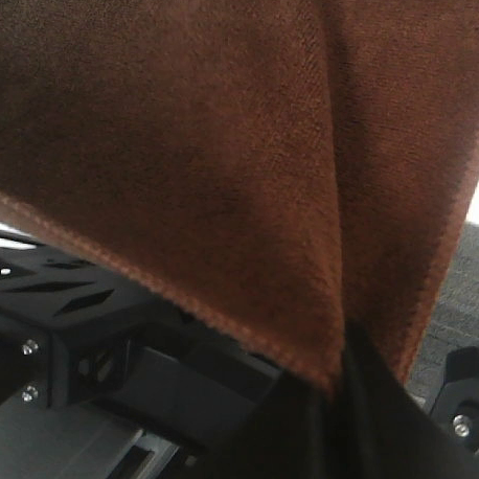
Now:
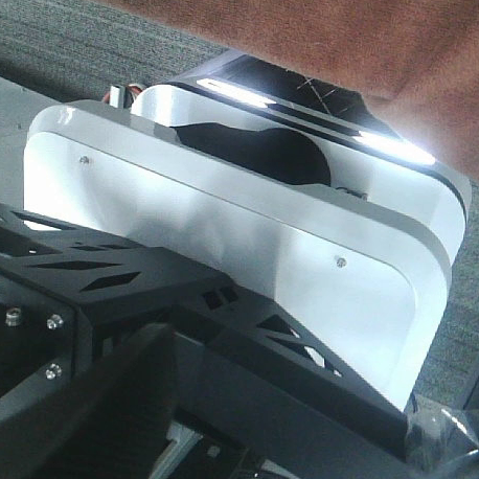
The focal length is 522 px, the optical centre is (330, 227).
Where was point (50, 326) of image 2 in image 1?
[25, 352]
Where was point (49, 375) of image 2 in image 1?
[26, 398]
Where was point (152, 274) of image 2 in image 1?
[126, 291]
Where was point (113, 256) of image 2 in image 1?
[86, 274]
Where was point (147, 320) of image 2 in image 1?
[122, 339]
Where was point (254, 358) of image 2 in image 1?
[228, 373]
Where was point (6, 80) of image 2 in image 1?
out of view
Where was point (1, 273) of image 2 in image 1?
out of view
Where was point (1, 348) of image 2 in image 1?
out of view
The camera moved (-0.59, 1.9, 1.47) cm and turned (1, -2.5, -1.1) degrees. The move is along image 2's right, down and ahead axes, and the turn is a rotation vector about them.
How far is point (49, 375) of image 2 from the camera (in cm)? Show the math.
Same point in image 1: (26, 398)
Lens distortion: small
Corrected for the turn = (26, 398) rotated by (-1, 2.5, 1.1) degrees = (51, 398)
Parallax in y = 398 − 375 = 23 px
Pixels from centre = 398 − 227 = 171 px
Depth = (focal length × move down − pixels from centre × move ahead) ÷ parallax = (522 × 1.9 − 171 × 1.47) ÷ 23 = (991.8 − 251.37) ÷ 23 = 740.43 ÷ 23 = 32.2 cm
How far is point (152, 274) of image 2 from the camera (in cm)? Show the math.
Same point in image 1: (126, 291)
Lens distortion: small
Corrected for the turn = (126, 291) rotated by (-1, 2.5, 1.1) degrees = (150, 296)
Parallax in y = 296 − 274 = 22 px
Pixels from centre = 296 − 227 = 69 px
Depth = (focal length × move down − pixels from centre × move ahead) ÷ parallax = (522 × 1.9 − 69 × 1.47) ÷ 22 = (991.8 − 101.43) ÷ 22 = 890.37 ÷ 22 = 40.5 cm
